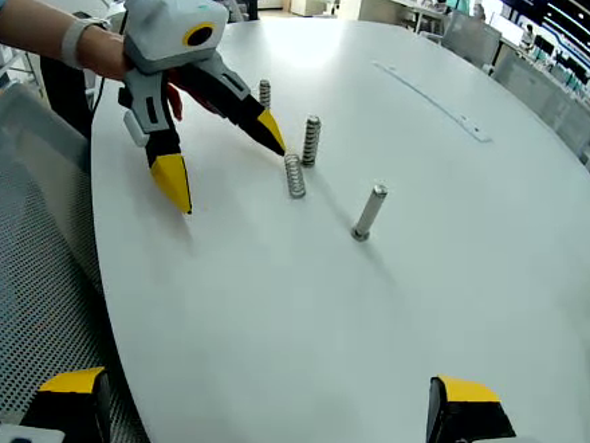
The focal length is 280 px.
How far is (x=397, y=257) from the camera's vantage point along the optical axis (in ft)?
0.82

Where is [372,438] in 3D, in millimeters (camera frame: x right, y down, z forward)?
(60, 150, 154)

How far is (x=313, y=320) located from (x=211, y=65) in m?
0.25

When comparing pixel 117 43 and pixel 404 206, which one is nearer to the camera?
pixel 117 43

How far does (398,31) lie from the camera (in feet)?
2.90

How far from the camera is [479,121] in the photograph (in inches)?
18.54

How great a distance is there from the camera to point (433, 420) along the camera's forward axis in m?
0.10

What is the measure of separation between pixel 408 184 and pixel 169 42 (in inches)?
11.01

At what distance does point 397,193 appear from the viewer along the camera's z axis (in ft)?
0.98

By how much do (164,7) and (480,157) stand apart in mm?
458

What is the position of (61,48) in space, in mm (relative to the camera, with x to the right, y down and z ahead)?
(-221, -180, 169)

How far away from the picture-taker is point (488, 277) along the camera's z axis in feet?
0.81

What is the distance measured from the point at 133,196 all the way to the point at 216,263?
12.4cm

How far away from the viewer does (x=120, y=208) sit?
0.25 m

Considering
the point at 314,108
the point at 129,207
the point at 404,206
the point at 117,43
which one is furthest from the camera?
the point at 314,108

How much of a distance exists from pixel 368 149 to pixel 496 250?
200mm

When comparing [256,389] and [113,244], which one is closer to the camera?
[256,389]

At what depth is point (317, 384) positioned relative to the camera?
176mm

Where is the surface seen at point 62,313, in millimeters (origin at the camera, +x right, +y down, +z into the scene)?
(-196, 76, 173)

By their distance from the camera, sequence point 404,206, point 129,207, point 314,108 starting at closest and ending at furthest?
1. point 129,207
2. point 404,206
3. point 314,108

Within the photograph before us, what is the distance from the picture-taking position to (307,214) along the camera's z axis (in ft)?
0.88

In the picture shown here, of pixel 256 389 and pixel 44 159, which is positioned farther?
pixel 44 159

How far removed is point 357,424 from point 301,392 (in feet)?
0.16
